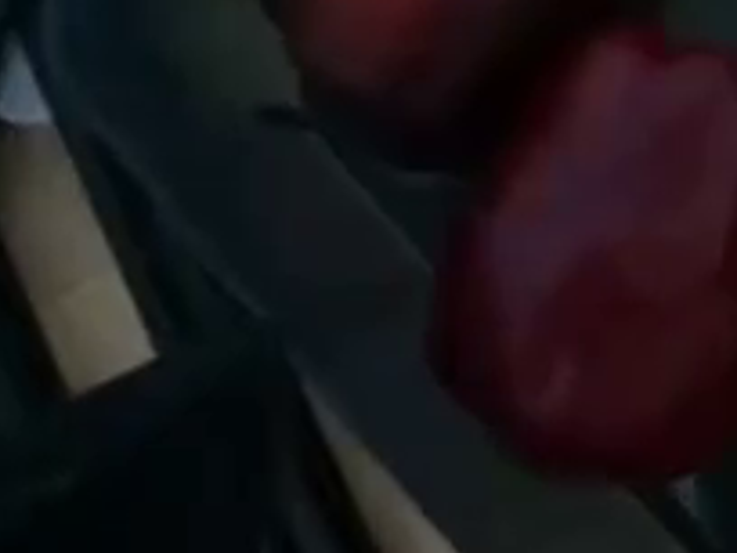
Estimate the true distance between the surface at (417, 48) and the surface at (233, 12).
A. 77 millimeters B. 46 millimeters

A

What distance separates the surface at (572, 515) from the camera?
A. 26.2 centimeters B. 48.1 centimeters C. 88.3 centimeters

A

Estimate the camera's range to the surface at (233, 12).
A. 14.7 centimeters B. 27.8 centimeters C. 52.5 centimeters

B

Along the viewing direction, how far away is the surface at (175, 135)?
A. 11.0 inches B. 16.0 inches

A

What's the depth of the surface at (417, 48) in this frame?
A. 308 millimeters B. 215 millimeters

B

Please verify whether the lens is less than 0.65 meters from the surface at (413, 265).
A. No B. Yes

B

